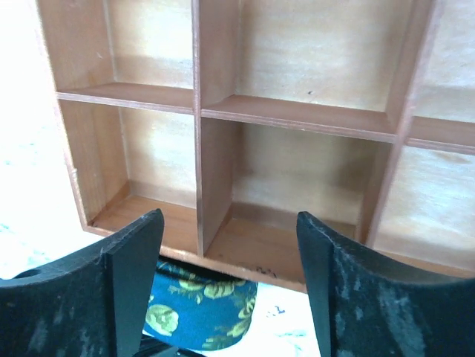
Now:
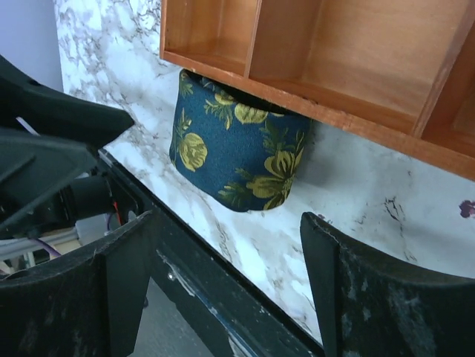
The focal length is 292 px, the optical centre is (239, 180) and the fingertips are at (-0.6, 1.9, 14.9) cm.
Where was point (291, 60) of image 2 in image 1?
[223, 214]
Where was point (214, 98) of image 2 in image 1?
[179, 284]
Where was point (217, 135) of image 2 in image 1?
[189, 308]
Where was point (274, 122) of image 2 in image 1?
[240, 290]
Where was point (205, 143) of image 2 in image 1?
[174, 310]
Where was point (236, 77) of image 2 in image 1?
[189, 255]
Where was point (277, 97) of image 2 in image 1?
[238, 272]
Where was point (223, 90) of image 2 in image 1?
[180, 268]
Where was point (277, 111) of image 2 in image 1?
[238, 280]
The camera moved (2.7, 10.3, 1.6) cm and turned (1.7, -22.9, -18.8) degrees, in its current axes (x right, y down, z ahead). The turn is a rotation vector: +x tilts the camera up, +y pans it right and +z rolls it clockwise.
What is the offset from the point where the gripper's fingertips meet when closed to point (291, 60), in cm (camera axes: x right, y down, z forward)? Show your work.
Same point in image 1: (223, 214)
Lens distortion: small
With the camera's turn undone = (223, 214) rotated by (-1.7, 22.9, 18.8) degrees = (329, 237)
Shift in y = 237 − 60 = 177 px
Pixels from centre = 237 − 180 = 57 px
Depth = (focal length × move down − pixels from centre × move ahead) ÷ shift = (292 × 10.3 − 57 × 1.6) ÷ 177 = (3007.6 − 91.2) ÷ 177 = 2916.4 ÷ 177 = 16.5 cm
Right of the camera = (x − centre x) × depth ÷ focal length = (291 − 239) × 16.5 ÷ 292 = 2.9 cm
Down from the camera = (y − centre y) × depth ÷ focal length = (60 − 180) × 16.5 ÷ 292 = -6.8 cm
Offset = (right, down, depth) − fingertips = (2.9, -6.8, 16.5) − (-0.6, 1.9, 14.9) = (3.5, -8.7, 1.6) cm
Would closing now pinch that exact spot? no
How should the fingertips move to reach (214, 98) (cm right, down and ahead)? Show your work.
Same point in image 1: (179, 284)
Lens distortion: small
With the camera's turn undone = (179, 284) rotated by (-1.7, 22.9, 18.8) degrees = (263, 286)
Shift in y = 286 − 98 = 188 px
Pixels from centre = 286 − 180 = 106 px
Depth = (focal length × move down − pixels from centre × move ahead) ÷ shift = (292 × 10.3 − 106 × 1.6) ÷ 188 = (3007.6 − 169.6) ÷ 188 = 2838 ÷ 188 = 15.1 cm
Right of the camera = (x − centre x) × depth ÷ focal length = (214 − 239) × 15.1 ÷ 292 = -1.3 cm
Down from the camera = (y − centre y) × depth ÷ focal length = (98 − 180) × 15.1 ÷ 292 = -4.2 cm
Offset = (right, down, depth) − fingertips = (-1.3, -4.2, 15.1) − (-0.6, 1.9, 14.9) = (-0.7, -6.1, 0.2) cm
Would closing now pinch that exact spot? no
